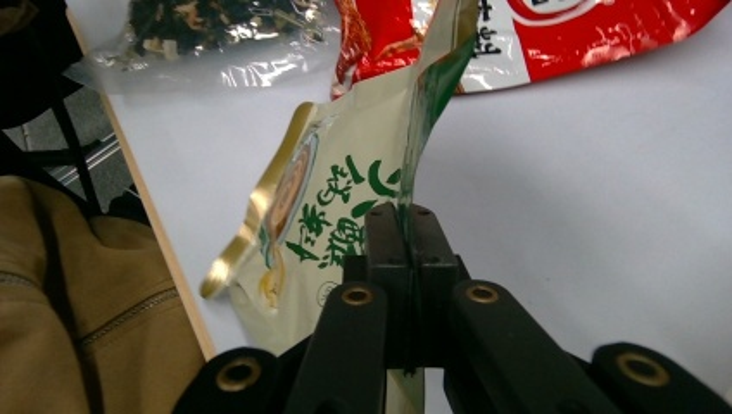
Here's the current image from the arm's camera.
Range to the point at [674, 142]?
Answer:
About 17.7 centimeters
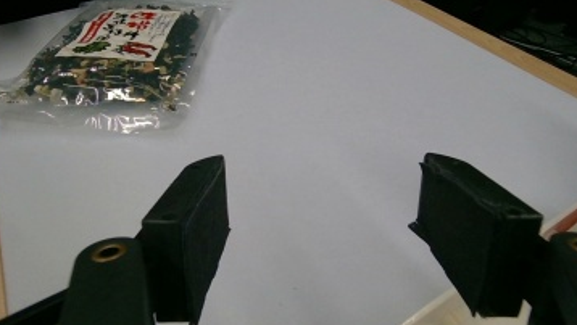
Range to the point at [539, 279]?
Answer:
About 6.7 centimeters
